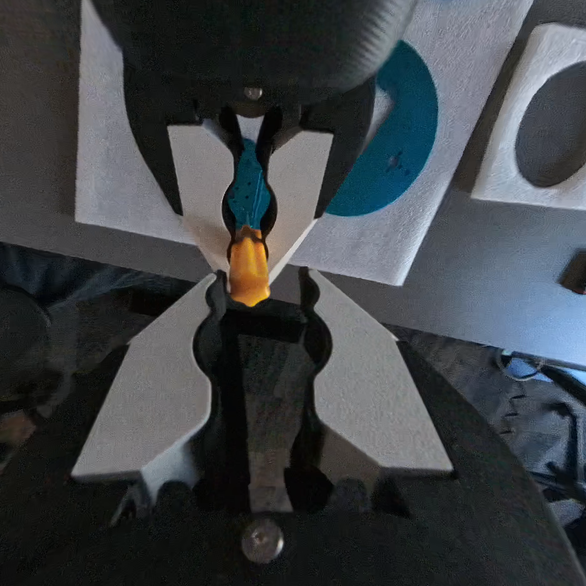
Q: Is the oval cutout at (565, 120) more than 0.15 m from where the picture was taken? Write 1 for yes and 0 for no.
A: 1
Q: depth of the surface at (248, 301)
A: ~0.137 m.
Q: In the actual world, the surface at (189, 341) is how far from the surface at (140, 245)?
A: ~0.202 m.
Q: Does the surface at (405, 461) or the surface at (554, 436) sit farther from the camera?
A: The surface at (554, 436).
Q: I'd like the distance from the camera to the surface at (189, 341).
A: ~0.092 m.
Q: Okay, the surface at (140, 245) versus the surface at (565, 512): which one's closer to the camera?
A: The surface at (140, 245).
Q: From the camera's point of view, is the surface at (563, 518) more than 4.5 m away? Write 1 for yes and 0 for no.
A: 0
